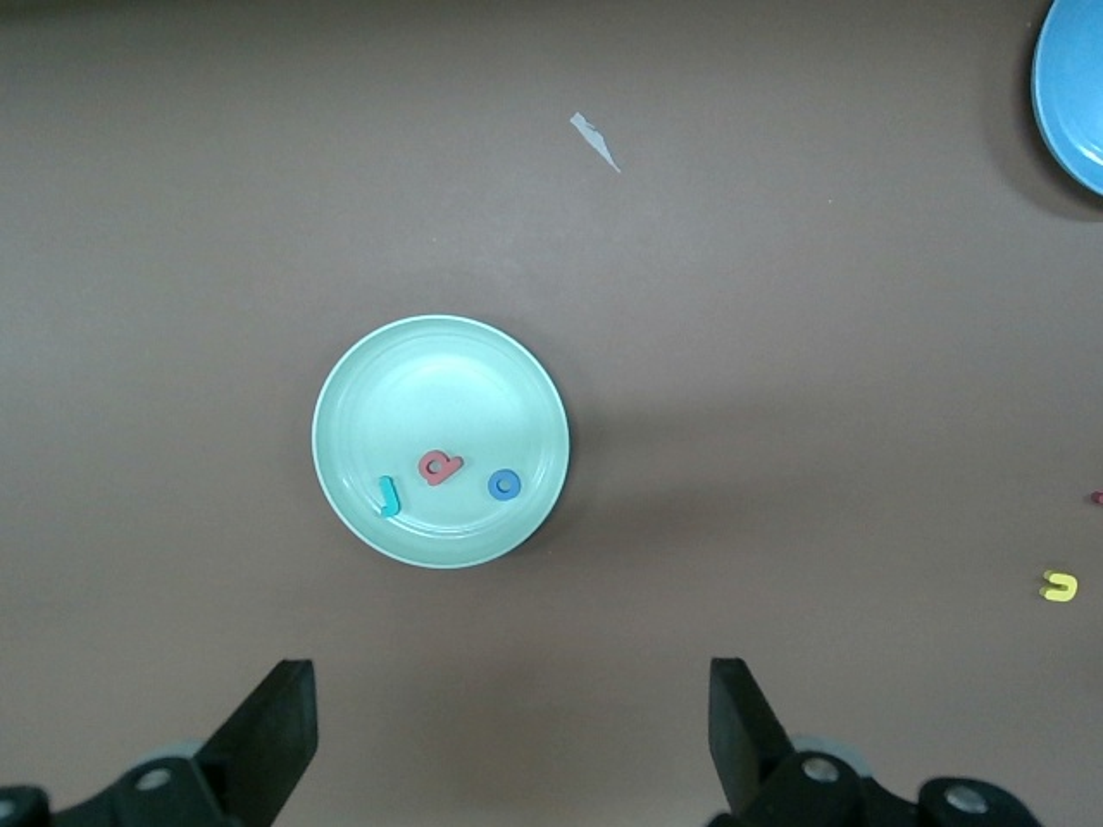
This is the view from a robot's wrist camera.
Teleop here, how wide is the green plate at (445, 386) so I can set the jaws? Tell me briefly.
About 0.198 meters, judging by the image.

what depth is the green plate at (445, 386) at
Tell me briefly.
Looks like 0.527 meters.

